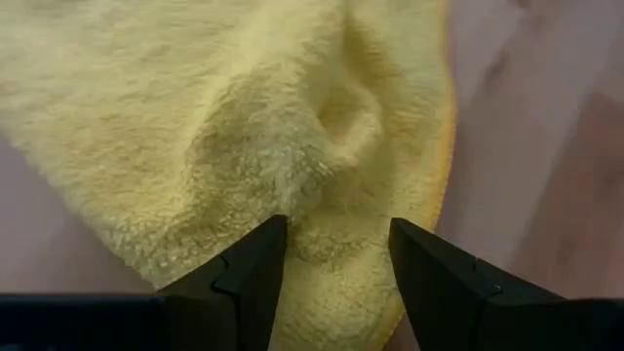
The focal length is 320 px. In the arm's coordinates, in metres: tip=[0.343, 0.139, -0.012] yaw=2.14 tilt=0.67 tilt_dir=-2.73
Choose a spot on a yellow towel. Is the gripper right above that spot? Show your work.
Yellow towel: at (207, 115)
Going straight down, the gripper lands at: (343, 233)
Error right in the picture: about -0.049 m
Error up in the picture: about 0.038 m
Picture right, in the arm's axes = (cos(yaw), sin(yaw)) = (cos(2.14), sin(2.14)) = (-0.539, 0.842)
Picture up, in the arm's axes = (-sin(yaw), cos(yaw)) = (-0.842, -0.539)
Move = error right * picture right + error up * picture up = -0.049 * (-0.539, 0.842) + 0.038 * (-0.842, -0.539) = (-0.006, -0.062) m
Target = tip + move = (0.343, 0.139) + (-0.006, -0.062) = (0.337, 0.077) m
Distance to move = sqrt((-0.006)^2 + (-0.062)^2) = 0.062 m
Lined up (within 0.02 m)? 0.062 >= 0.02, so no
